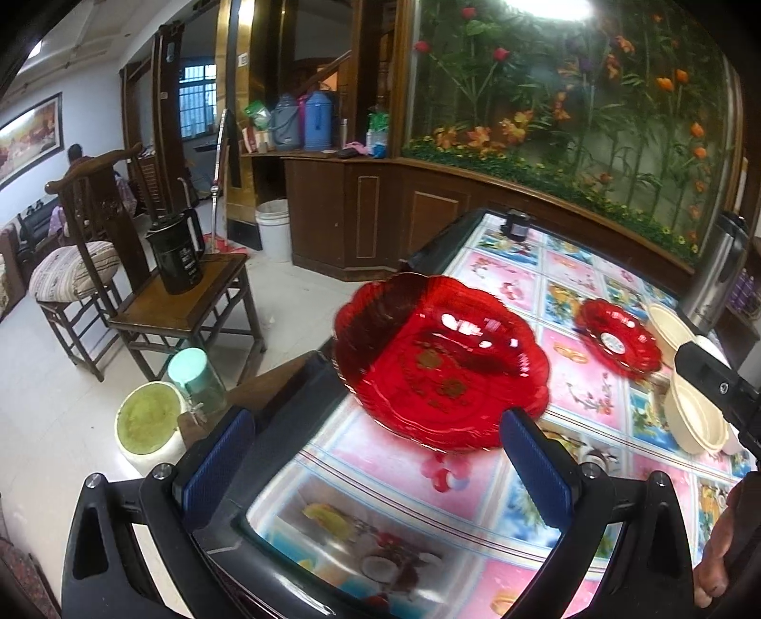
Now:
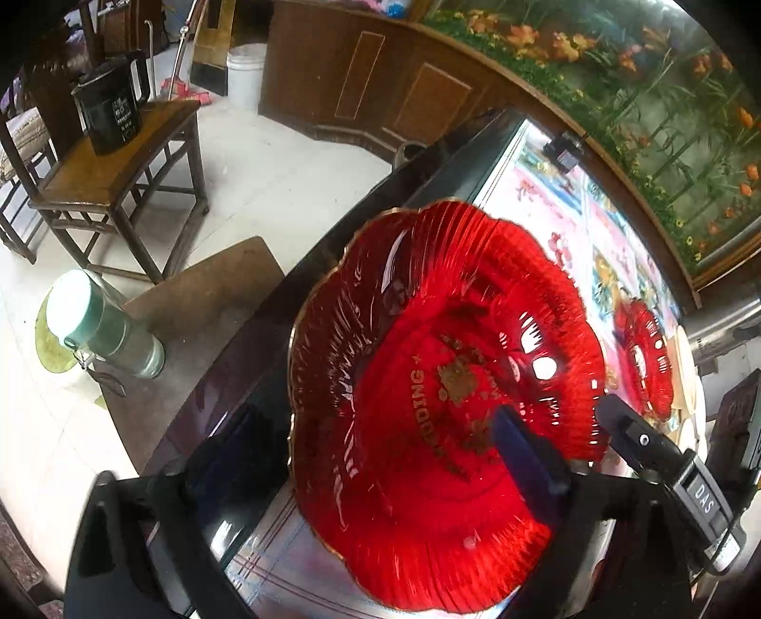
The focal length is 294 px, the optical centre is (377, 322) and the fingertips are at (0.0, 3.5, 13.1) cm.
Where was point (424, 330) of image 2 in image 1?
[407, 341]
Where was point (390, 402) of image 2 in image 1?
[391, 374]
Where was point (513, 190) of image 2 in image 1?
[469, 267]
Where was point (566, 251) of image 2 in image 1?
[518, 291]
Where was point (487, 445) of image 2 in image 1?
[455, 393]
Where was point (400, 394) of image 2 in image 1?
[397, 371]
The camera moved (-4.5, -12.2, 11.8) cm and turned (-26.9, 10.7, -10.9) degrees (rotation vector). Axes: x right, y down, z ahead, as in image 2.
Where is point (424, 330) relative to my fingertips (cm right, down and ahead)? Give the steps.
Same point in image 1: (407, 341)
Lens distortion: small
Corrected for the turn = (407, 341) rotated by (26.9, -10.7, 10.9) degrees = (361, 197)
Shift in y = 197 - 330 = -133 px
Pixels from centre = 197 - 322 = -125 px
Depth = (focal length * move down - pixels from centre * move ahead) / shift = (294 * (-12.2) - (-125) * 11.8) / (-133) = (-3586.8 - (-1475)) / (-133) = -2111.8 / (-133) = 15.9 cm
Right of the camera = (x - centre x) * depth / focal length = (424 - 377) * 15.9 / 294 = 2.5 cm
Down from the camera = (y - centre y) * depth / focal length = (330 - 322) * 15.9 / 294 = 0.4 cm
Offset = (right, down, depth) - fingertips = (2.5, 0.4, 15.9) - (0.0, 3.5, 13.1) = (2.5, -3.1, 2.8) cm
Between the fingers? no
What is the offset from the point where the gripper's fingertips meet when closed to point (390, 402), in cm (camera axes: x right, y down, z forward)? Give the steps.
Same point in image 1: (391, 374)
Lens distortion: small
Corrected for the turn = (391, 374) rotated by (26.9, -10.7, 10.9) degrees = (338, 229)
Shift in y = 229 - 402 = -173 px
Pixels from centre = 229 - 322 = -93 px
Depth = (focal length * move down - pixels from centre * move ahead) / shift = (294 * (-12.2) - (-93) * 11.8) / (-173) = (-3586.8 - (-1097.4)) / (-173) = -2489.4 / (-173) = 14.4 cm
Right of the camera = (x - centre x) * depth / focal length = (390 - 377) * 14.4 / 294 = 0.6 cm
Down from the camera = (y - centre y) * depth / focal length = (402 - 322) * 14.4 / 294 = 3.9 cm
Offset = (right, down, depth) - fingertips = (0.6, 3.9, 14.4) - (0.0, 3.5, 13.1) = (0.6, 0.4, 1.3) cm
Between the fingers? maybe
